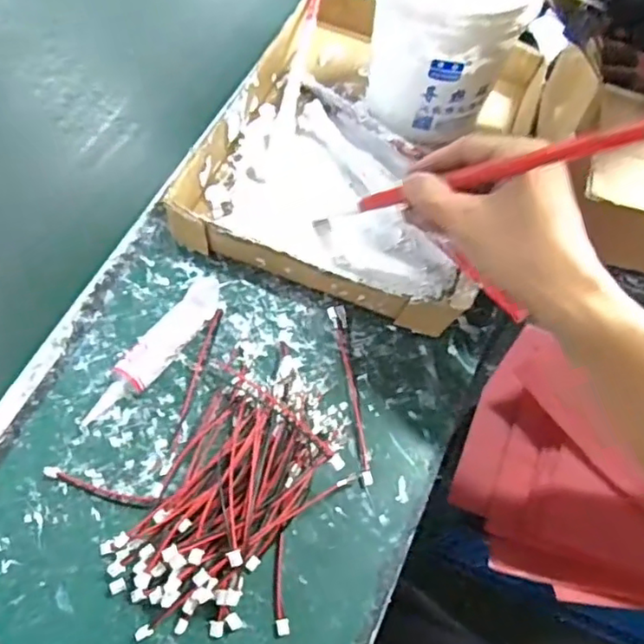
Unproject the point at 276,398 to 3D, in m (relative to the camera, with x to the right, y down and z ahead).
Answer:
(-0.030, 0.049, 0.380)

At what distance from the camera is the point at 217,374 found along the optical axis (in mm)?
416

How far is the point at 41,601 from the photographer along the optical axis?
32.9 cm

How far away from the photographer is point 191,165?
1.585 ft

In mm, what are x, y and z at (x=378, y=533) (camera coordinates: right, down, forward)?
(35, 134, 368)

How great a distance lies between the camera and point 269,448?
1.189 ft

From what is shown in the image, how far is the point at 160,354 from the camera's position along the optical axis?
15.93 inches

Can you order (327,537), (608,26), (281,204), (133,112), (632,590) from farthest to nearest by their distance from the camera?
(632,590) > (133,112) > (281,204) > (608,26) > (327,537)

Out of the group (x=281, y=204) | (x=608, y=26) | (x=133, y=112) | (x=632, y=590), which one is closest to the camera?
(x=608, y=26)

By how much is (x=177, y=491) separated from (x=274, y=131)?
323mm

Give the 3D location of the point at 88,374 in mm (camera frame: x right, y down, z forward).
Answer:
(-164, 37, 411)

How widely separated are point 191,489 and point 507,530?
62.3 centimetres

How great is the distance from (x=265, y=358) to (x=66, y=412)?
14.2 cm

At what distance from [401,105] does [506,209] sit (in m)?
0.235

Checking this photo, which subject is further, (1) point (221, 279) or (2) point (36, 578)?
(1) point (221, 279)

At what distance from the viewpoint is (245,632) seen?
32.9 centimetres

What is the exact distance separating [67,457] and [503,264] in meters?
0.293

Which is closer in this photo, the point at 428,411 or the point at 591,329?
the point at 591,329

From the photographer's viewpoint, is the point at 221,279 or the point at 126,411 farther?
the point at 221,279

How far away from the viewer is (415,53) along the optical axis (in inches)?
19.18

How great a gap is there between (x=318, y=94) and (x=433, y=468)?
0.348 metres

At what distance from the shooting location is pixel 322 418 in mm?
392

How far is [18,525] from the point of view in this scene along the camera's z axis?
0.353 meters
